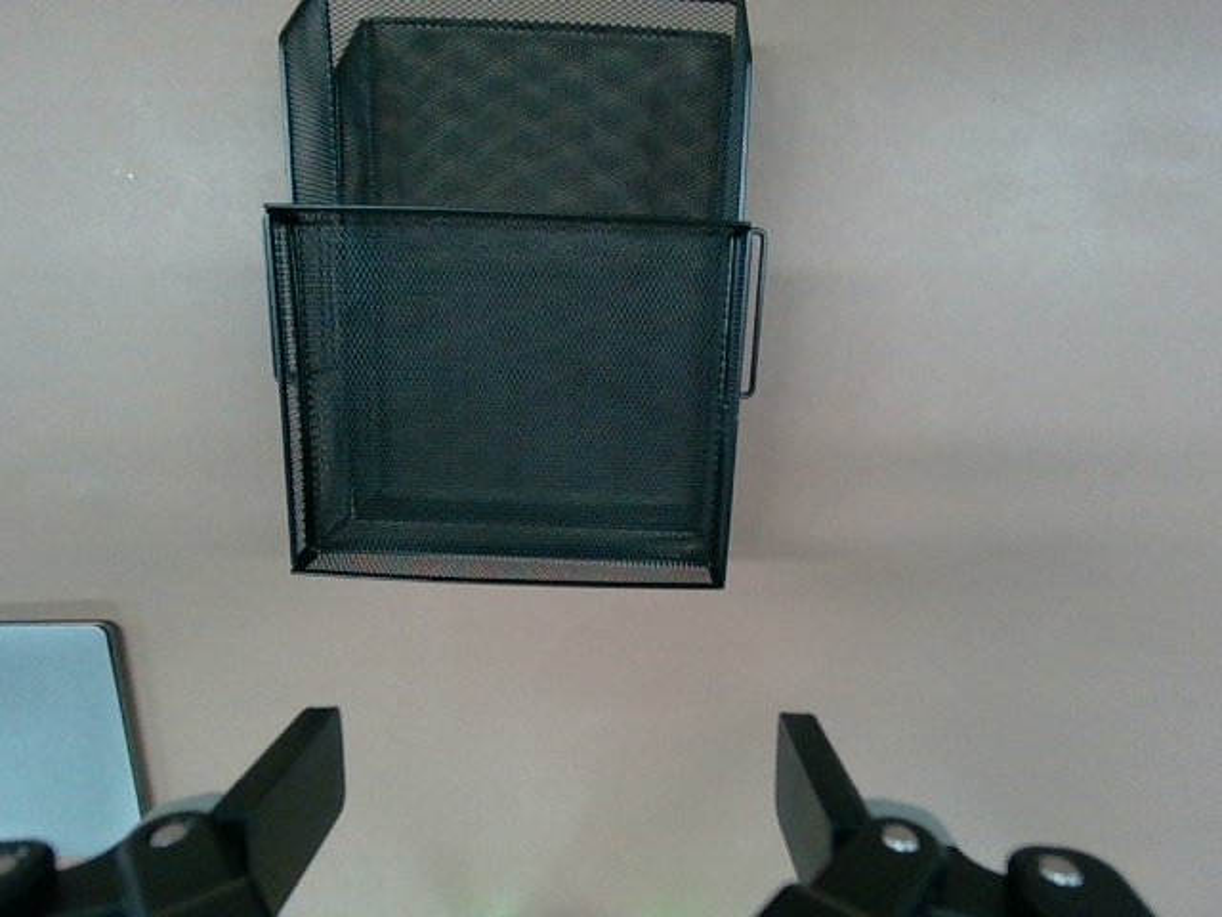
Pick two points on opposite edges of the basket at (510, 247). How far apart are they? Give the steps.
Physical size ~ 25.8 cm
Edges: (272, 293), (747, 293)
Size in the image = 747 - 272 = 475 px
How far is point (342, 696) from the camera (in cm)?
59.9
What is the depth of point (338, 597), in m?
0.58
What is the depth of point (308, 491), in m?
0.42
